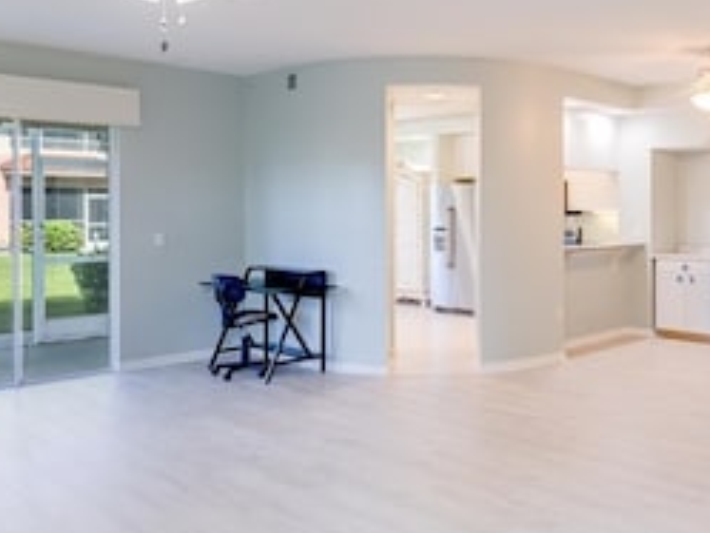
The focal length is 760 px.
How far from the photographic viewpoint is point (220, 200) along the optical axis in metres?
7.60

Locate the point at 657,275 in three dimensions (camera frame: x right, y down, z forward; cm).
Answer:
(326, 10, 776)

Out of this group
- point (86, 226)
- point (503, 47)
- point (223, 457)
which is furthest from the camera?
point (86, 226)

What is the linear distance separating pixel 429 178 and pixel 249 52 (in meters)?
4.38

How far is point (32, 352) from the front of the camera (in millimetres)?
7007

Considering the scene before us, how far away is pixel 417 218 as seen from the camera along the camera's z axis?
10.7 m

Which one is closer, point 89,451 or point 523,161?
point 89,451

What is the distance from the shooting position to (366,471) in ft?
13.9

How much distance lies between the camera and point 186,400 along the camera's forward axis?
6.00 m

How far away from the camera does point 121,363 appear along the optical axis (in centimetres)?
713

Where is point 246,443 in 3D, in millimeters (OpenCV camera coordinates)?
(-576, 1014, 4863)

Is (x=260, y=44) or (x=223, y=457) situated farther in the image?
(x=260, y=44)

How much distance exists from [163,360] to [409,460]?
11.8ft

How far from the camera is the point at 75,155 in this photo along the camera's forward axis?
22.5 feet

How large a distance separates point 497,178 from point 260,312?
241 centimetres

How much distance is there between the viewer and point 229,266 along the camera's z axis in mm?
7716

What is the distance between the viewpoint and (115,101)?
6752 millimetres

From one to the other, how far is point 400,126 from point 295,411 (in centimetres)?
534

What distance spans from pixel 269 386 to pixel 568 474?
2961 millimetres

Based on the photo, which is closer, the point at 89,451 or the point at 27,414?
the point at 89,451

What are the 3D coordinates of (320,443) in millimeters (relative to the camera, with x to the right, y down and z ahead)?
(-147, 1021, 4782)

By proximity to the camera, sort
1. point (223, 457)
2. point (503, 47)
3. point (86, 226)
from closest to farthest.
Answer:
point (223, 457) < point (503, 47) < point (86, 226)

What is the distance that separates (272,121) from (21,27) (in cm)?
220
